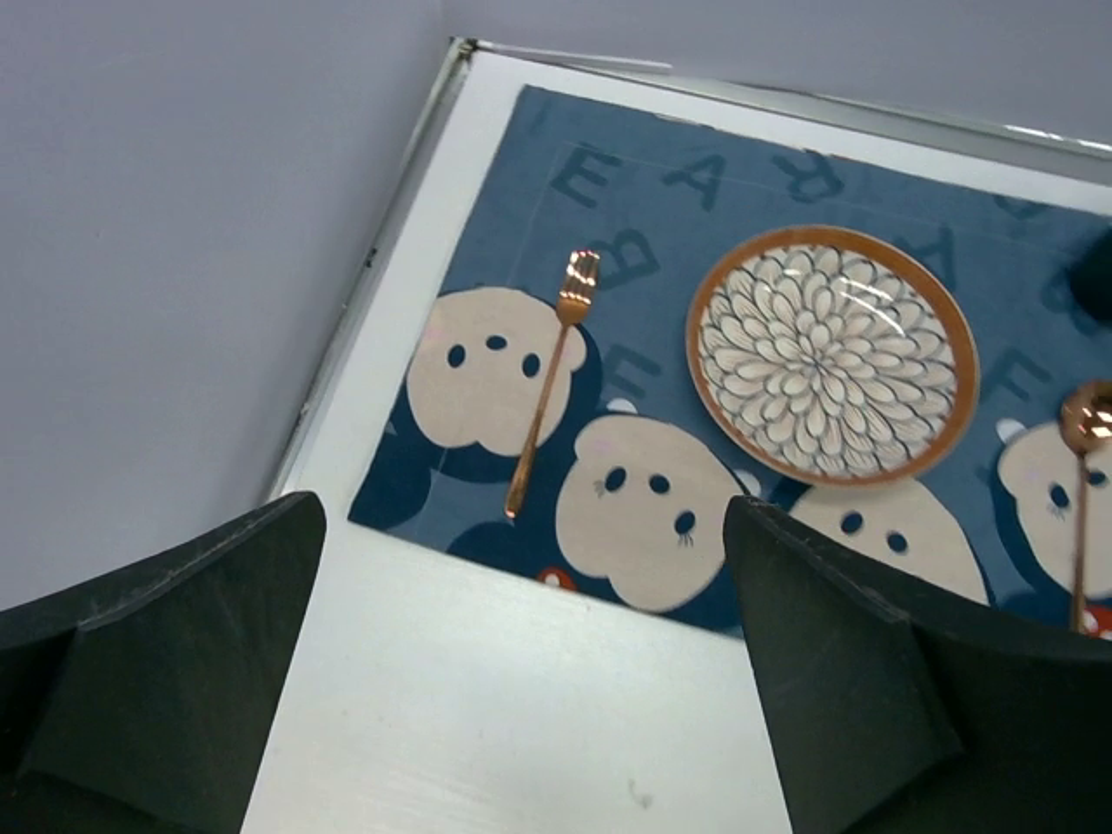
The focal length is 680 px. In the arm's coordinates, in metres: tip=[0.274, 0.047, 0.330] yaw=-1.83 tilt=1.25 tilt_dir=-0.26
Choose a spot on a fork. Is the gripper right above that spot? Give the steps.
Fork: pixel (551, 377)
Where the gripper would land: (539, 629)
Offset right in the picture: about 0.007 m
Offset up in the picture: about 0.179 m
Picture right, in the arm's axes = (cos(yaw), sin(yaw)) = (cos(-1.83), sin(-1.83)) = (-0.256, -0.967)
Picture up, in the arm's axes = (-sin(yaw), cos(yaw)) = (0.967, -0.256)
Move = offset right * picture right + offset up * picture up = 0.007 * (-0.256, -0.967) + 0.179 * (0.967, -0.256) = (0.171, -0.053) m
New position = tip + move = (0.274, 0.047) + (0.171, -0.053) = (0.445, -0.006) m
Length of the move = sqrt(0.171^2 + (-0.053)^2) = 0.179 m
Lined up (within 0.02 m)? 0.179 >= 0.02, so no
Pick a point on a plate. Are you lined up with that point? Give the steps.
Plate: pixel (829, 351)
Where the gripper would land: (539, 629)
Offset right in the picture: about 0.215 m
Offset up in the picture: about 0.198 m
Picture right, in the arm's axes = (cos(yaw), sin(yaw)) = (cos(-1.83), sin(-1.83)) = (-0.256, -0.967)
Picture up, in the arm's axes = (-sin(yaw), cos(yaw)) = (0.967, -0.256)
Move = offset right * picture right + offset up * picture up = 0.215 * (-0.256, -0.967) + 0.198 * (0.967, -0.256) = (0.136, -0.259) m
New position = tip + move = (0.274, 0.047) + (0.136, -0.259) = (0.410, -0.212) m
Length of the move = sqrt(0.136^2 + (-0.259)^2) = 0.293 m
Lined up (within 0.02 m)? 0.293 >= 0.02, so no
